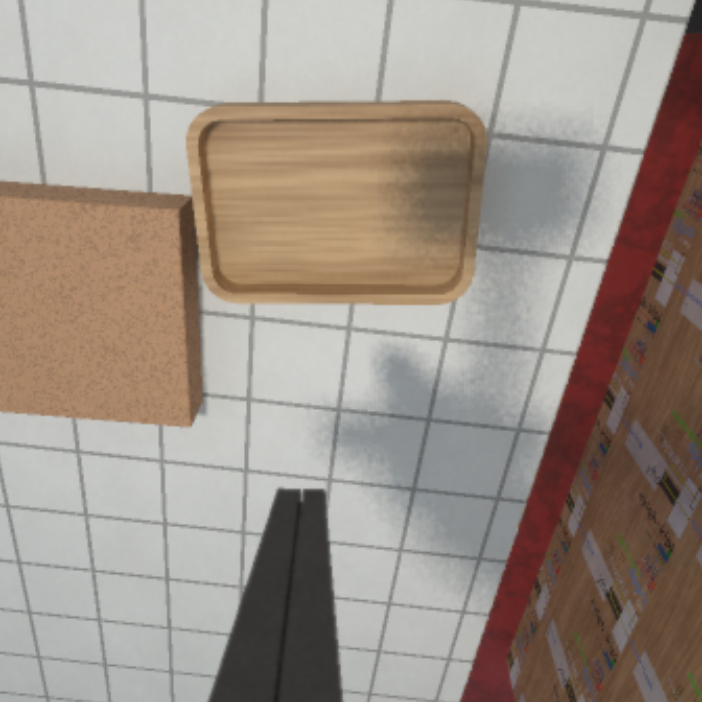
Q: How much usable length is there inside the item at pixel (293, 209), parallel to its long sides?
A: 13 centimeters
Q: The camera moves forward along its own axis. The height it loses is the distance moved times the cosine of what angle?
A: 28 deg
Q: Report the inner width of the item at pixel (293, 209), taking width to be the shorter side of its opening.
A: 9 centimeters
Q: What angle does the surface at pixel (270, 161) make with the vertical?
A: 90 deg
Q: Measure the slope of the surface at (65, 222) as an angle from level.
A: 0 deg
